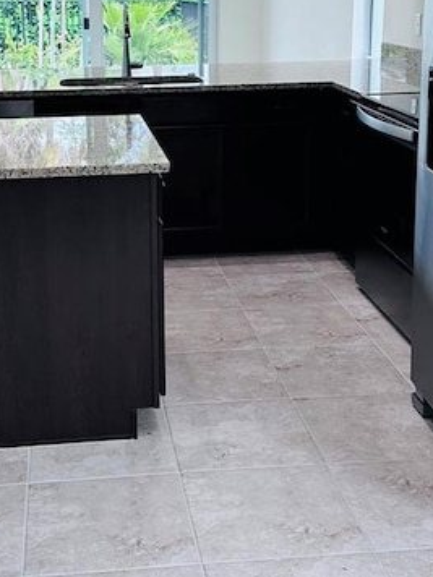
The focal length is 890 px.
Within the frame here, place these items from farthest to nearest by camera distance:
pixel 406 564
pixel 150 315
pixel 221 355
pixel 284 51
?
pixel 284 51 > pixel 221 355 > pixel 150 315 > pixel 406 564

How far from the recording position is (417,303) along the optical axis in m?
2.85

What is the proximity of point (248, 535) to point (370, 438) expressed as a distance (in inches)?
24.9

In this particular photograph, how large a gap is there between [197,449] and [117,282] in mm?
552

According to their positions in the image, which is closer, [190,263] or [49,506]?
[49,506]

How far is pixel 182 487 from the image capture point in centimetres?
255

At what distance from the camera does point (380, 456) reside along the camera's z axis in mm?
2727

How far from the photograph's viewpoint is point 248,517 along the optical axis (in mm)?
2417

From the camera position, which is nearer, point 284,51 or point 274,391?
point 274,391

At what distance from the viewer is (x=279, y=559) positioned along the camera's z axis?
2.26 metres

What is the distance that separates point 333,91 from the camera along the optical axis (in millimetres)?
4100

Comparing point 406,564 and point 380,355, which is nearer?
point 406,564

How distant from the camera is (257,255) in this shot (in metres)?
4.50

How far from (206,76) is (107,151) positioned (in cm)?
178

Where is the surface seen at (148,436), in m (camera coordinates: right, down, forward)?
(-0.21, 0.45, 2.81)

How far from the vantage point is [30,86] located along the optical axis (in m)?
3.98

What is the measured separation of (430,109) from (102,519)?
1.44 meters

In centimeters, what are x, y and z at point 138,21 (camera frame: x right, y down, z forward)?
(-68, -233, 755)

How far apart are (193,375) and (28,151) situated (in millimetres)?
1045

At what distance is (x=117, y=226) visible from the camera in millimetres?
2575

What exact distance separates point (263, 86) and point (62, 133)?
1.42 m

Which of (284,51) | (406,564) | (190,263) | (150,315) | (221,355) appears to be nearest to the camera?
(406,564)

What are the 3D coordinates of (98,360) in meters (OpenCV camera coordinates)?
(-0.36, 0.21, 2.70)
